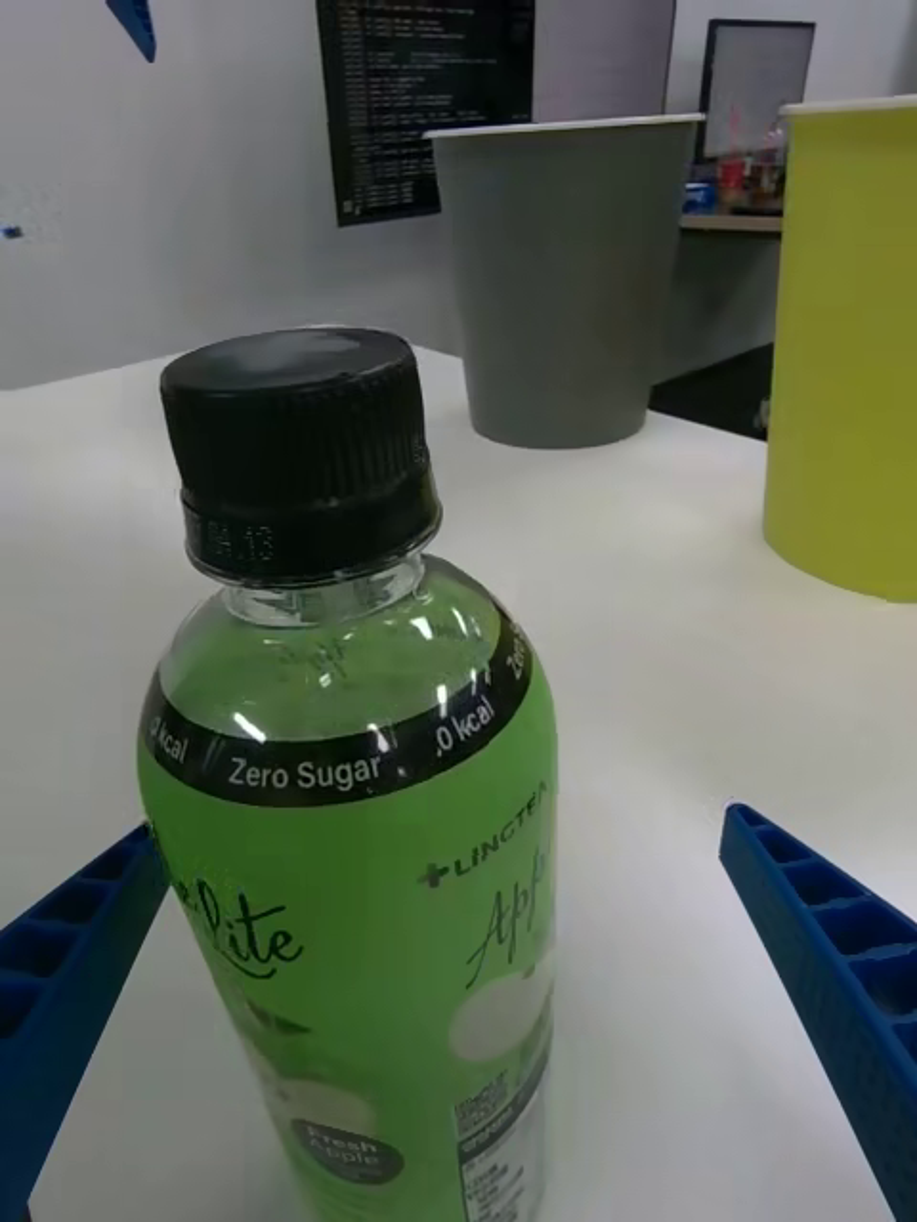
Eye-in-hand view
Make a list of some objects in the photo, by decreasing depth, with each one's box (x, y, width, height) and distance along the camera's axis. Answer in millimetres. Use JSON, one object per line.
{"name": "black poster", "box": [317, 0, 218, 225], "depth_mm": 1529}
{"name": "gray cup", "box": [432, 115, 267, 334], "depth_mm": 520}
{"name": "yellow-green cup", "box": [764, 97, 153, 504], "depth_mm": 393}
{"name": "green plastic bottle", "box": [139, 328, 417, 894], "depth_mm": 89}

